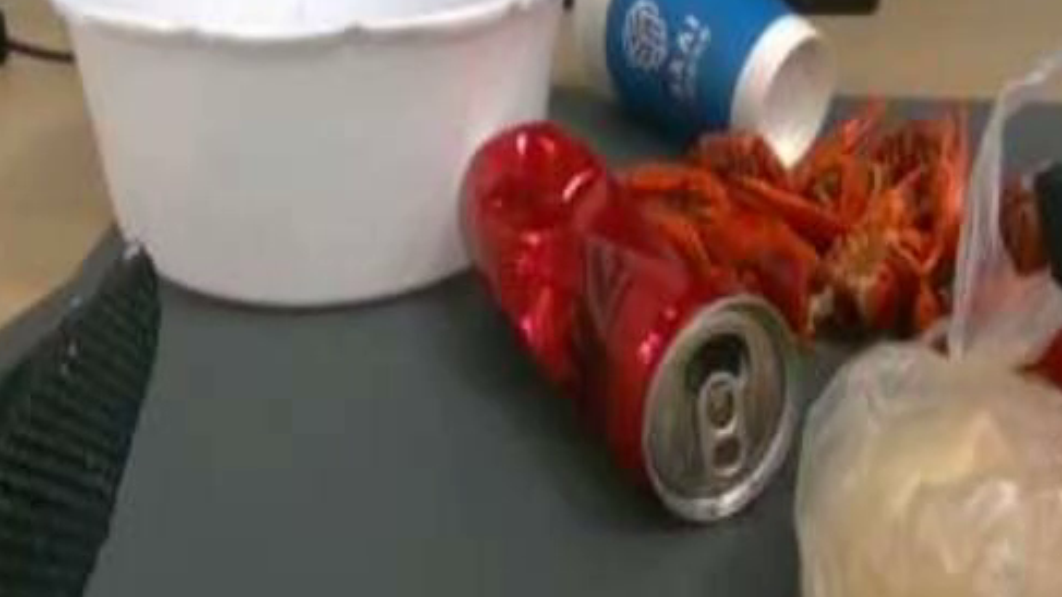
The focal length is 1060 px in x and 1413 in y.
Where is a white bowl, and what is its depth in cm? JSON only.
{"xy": [302, 53], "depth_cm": 35.9}
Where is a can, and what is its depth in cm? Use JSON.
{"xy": [672, 362], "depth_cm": 29.4}
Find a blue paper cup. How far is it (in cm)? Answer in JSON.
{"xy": [694, 42], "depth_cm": 50.7}
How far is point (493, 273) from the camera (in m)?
0.36
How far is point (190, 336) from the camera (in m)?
0.39
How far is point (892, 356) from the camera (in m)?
0.27
